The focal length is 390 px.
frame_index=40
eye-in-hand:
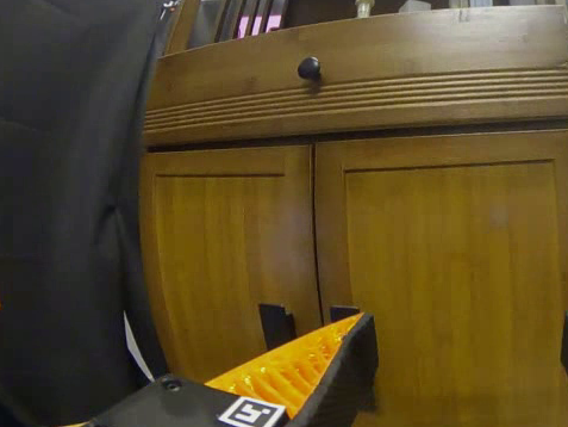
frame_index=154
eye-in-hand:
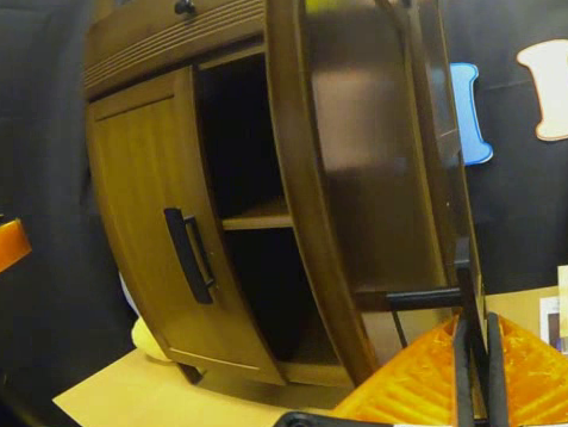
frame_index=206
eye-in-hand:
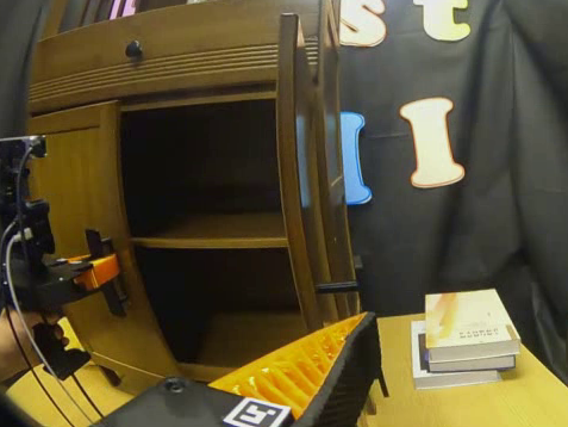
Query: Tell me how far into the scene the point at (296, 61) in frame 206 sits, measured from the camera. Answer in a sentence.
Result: Its depth is about 0.221 meters.
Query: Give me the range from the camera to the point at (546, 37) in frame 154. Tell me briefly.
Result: About 0.764 meters from the camera.
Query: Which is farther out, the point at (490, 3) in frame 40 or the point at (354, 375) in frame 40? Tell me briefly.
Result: The point at (490, 3) in frame 40, I'd say.
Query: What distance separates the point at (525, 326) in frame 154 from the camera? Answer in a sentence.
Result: I'd say 0.631 meters.
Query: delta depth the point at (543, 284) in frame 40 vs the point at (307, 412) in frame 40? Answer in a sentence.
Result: Depth difference is 0.198 meters.
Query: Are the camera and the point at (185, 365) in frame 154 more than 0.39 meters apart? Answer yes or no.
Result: yes
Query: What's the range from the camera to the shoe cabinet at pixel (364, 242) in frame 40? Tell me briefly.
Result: Roughly 0.373 meters from the viewpoint.
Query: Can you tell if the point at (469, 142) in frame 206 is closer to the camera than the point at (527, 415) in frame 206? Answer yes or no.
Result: no
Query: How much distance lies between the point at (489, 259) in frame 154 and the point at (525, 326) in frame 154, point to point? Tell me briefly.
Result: Somewhere around 0.385 meters.
